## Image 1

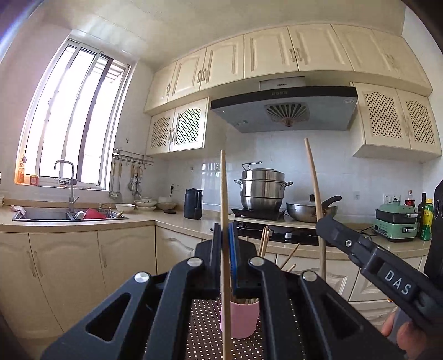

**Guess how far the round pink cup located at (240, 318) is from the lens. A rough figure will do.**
Around 25cm.

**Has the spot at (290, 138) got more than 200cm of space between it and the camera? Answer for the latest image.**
No.

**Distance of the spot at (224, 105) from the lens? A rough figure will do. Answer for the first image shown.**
I'd estimate 96cm.

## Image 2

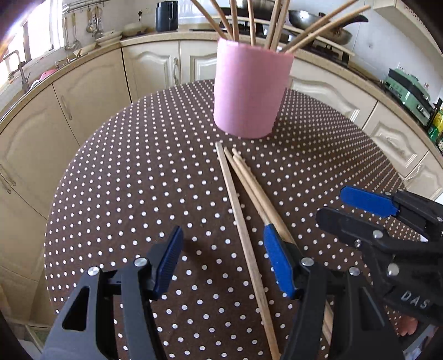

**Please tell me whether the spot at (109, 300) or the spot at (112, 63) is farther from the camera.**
The spot at (112, 63), it's more distant.

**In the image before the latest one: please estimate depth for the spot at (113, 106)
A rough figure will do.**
Approximately 129cm.

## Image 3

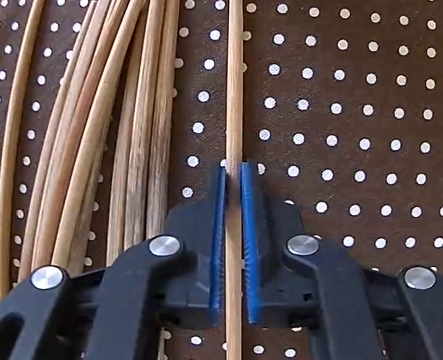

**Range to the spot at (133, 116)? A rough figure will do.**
Depth: 13cm.

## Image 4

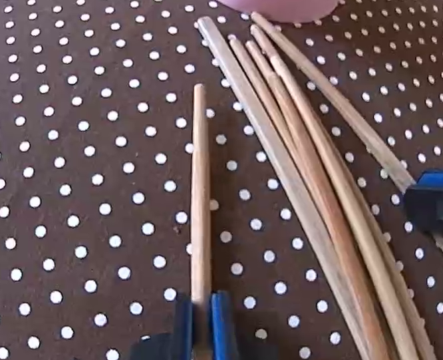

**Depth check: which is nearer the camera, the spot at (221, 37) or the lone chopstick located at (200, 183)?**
It's the lone chopstick located at (200, 183).

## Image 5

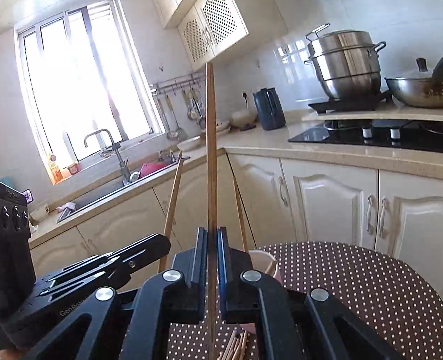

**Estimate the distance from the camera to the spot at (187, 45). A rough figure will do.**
Its depth is about 145cm.

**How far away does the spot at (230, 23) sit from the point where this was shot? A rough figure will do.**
Around 98cm.

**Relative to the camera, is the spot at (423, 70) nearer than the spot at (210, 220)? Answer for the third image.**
No.

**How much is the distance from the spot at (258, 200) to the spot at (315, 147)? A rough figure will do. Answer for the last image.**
They're about 49cm apart.

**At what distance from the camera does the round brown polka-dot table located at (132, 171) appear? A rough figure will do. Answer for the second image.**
15cm or so.

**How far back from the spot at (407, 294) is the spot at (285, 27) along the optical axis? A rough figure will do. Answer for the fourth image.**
That's about 5cm.

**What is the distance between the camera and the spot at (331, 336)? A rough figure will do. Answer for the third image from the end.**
6cm from the camera.

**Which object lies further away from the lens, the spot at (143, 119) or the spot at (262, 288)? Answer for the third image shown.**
The spot at (143, 119), by depth.

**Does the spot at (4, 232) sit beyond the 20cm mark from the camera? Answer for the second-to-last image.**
No.

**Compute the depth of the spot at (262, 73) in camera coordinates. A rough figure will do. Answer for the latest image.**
I'd estimate 143cm.

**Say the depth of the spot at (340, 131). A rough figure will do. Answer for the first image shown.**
I'd estimate 104cm.

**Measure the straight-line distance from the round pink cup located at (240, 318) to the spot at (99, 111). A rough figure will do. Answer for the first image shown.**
It's about 179cm.

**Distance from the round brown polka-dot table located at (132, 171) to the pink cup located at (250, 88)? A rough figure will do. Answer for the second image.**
~14cm

